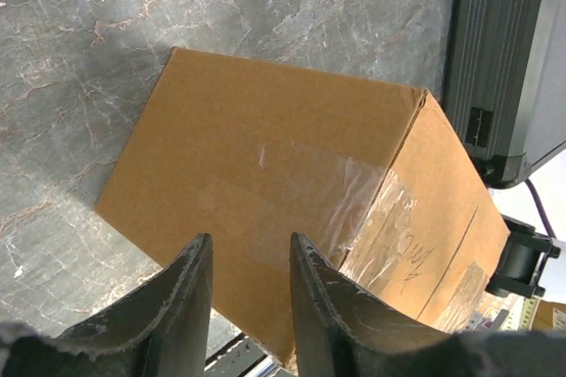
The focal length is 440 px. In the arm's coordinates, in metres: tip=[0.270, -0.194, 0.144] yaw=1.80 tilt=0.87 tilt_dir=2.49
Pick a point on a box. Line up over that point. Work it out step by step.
Box: pixel (276, 149)
Spot straight below the gripper: (84, 151)
Gap right in the picture: about 0.041 m
Gap up in the picture: about 0.017 m
Picture right, in the arm's axes = (cos(yaw), sin(yaw)) = (cos(1.80), sin(1.80)) = (-0.227, 0.974)
Picture up, in the arm's axes = (-sin(yaw), cos(yaw)) = (-0.974, -0.227)
Move = gap right * picture right + gap up * picture up = 0.041 * (-0.227, 0.974) + 0.017 * (-0.974, -0.227) = (-0.026, 0.036) m
Target = tip + move = (0.270, -0.194) + (-0.026, 0.036) = (0.244, -0.158) m
Distance to move = sqrt((-0.026)^2 + 0.036^2) = 0.044 m
Already lined up (within 0.02 m)? 0.044 >= 0.02, so no
